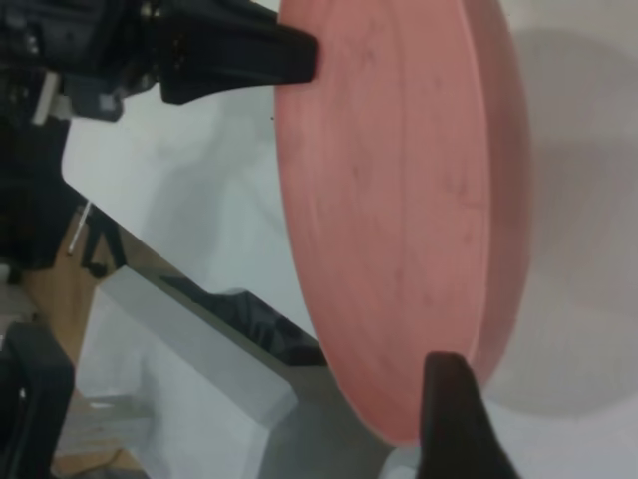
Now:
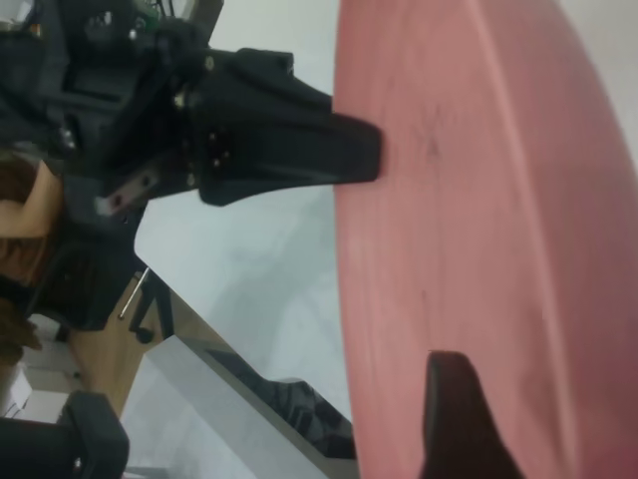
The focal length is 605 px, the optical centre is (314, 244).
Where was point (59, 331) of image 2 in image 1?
[10, 275]
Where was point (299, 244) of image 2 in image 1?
[231, 154]
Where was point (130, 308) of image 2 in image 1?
[78, 244]
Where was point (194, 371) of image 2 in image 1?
[150, 299]
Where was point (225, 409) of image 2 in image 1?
[185, 332]
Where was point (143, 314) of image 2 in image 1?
[92, 249]
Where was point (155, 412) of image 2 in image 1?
[114, 342]
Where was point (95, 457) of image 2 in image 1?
[39, 386]
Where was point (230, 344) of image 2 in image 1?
[172, 264]
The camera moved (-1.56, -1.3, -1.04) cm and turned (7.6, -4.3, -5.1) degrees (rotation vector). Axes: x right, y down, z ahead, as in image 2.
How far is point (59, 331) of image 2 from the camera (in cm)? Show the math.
Match in image 1: (10, 275)
Lens distortion: small
With the camera's turn undone = (10, 275) rotated by (-7.6, 4.3, 5.1) degrees = (57, 329)
Parallax in x = 57 - 59 = -2 px, too small to triangulate
Estimated depth ≈ 345.9 cm
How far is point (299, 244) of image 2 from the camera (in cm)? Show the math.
Match in image 1: (231, 154)
Lens distortion: small
With the camera's turn undone = (231, 154) rotated by (-7.6, 4.3, 5.1) degrees = (282, 230)
Parallax in x = 282 - 299 = -17 px
Pixels from centre = 282 - 314 = -32 px
Depth = (focal length * move right - pixels from centre * move ahead) / parallax = (605 * (-1.56) - (-32) * (-1.04)) / (-17) = (-943.8 - 33.28) / (-17) = -977.08 / (-17) = 57.5 cm
